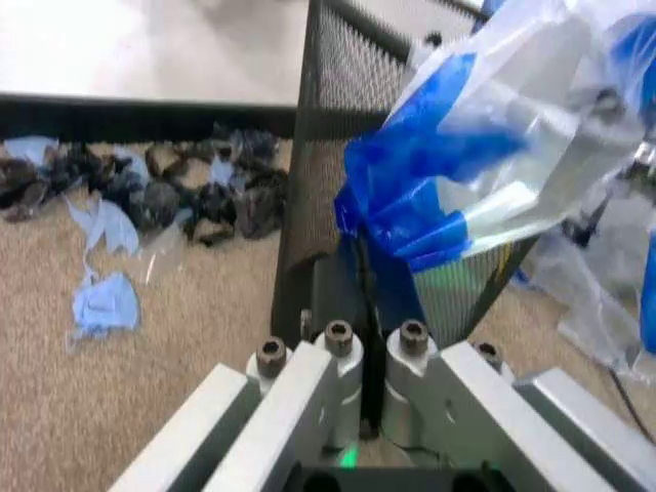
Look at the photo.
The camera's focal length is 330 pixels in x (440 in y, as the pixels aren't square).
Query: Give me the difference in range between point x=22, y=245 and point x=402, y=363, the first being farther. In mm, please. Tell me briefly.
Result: Around 257 mm, I think.
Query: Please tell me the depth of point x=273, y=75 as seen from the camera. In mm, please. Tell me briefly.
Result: Close to 524 mm.
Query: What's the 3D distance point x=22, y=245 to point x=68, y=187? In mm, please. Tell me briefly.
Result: Looks like 72 mm.
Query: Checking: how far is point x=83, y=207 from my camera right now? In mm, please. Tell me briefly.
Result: I'd estimate 379 mm.
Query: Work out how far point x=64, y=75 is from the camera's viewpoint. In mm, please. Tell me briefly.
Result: I'd estimate 394 mm.
